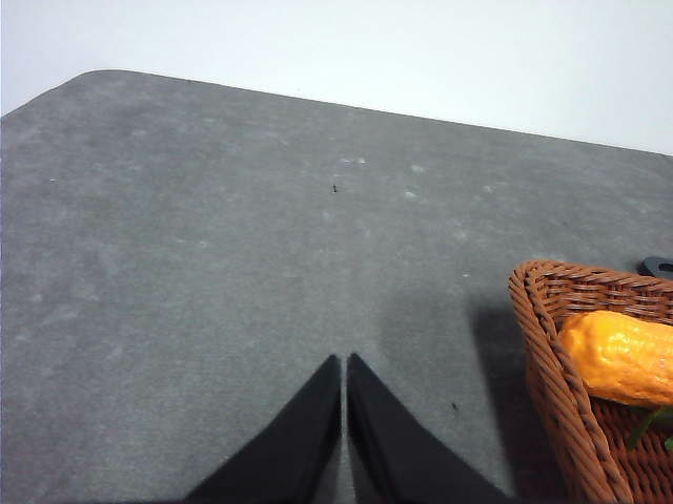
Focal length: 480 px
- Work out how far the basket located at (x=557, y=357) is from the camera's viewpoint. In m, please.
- In this image, the depth of the basket located at (x=557, y=357) is roughly 0.223 metres.
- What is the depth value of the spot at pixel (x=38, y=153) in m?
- The spot at pixel (x=38, y=153) appears at a camera distance of 0.442 metres.
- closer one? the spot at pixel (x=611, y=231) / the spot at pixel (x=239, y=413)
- The spot at pixel (x=611, y=231) and the spot at pixel (x=239, y=413) differ in depth, and the closer of them is the spot at pixel (x=239, y=413).
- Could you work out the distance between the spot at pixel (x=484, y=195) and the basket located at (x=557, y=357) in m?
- The actual distance between the spot at pixel (x=484, y=195) and the basket located at (x=557, y=357) is close to 0.326 metres.
